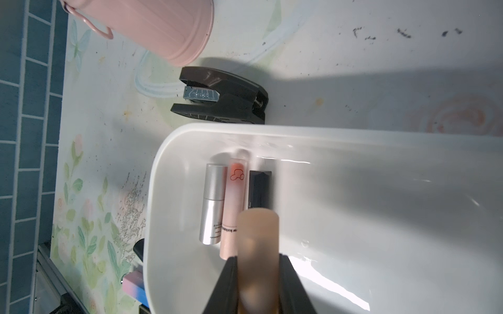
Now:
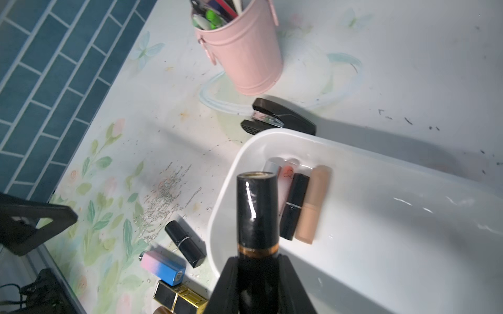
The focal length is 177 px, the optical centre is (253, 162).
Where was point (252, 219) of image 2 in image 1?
moved
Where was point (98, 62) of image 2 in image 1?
[42, 76]
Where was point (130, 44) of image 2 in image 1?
[67, 43]
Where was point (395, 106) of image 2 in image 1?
[380, 13]
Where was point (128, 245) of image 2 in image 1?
[116, 266]
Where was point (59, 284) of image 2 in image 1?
[77, 306]
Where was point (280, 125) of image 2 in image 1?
[216, 100]
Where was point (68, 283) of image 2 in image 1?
[83, 305]
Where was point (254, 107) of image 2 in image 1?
[185, 83]
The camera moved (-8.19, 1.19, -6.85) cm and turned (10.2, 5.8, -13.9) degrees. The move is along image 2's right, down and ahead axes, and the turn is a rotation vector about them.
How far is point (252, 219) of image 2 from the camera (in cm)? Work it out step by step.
Match in image 1: it moved, so can't triangulate
Depth by eye ≈ 7.6 cm
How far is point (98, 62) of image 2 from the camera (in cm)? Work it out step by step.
Match in image 1: (42, 76)
Lens distortion: small, but non-square pixels can throw off triangulation
Depth by eye ≈ 48.5 cm
